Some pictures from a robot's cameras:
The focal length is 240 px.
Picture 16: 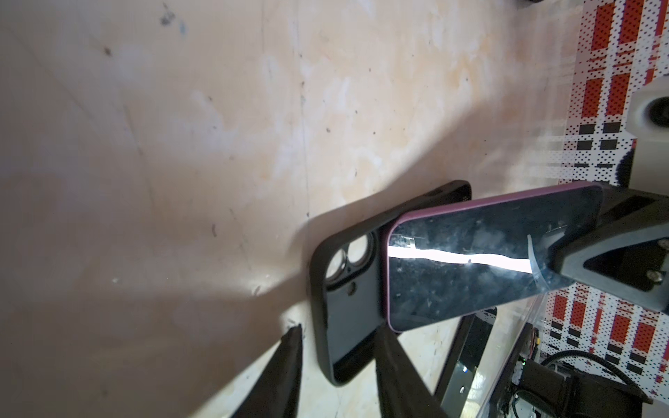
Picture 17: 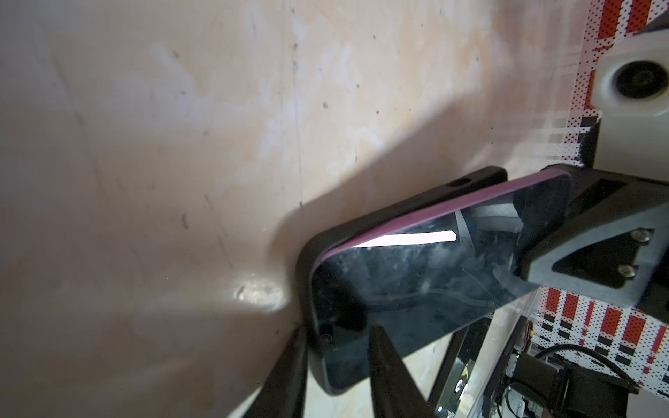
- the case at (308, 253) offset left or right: 11 millimeters to the left.
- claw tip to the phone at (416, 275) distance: 43 millimeters.
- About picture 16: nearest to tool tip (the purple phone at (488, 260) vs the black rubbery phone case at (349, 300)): The black rubbery phone case.
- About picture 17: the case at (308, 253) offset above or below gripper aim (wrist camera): 34 millimeters up.
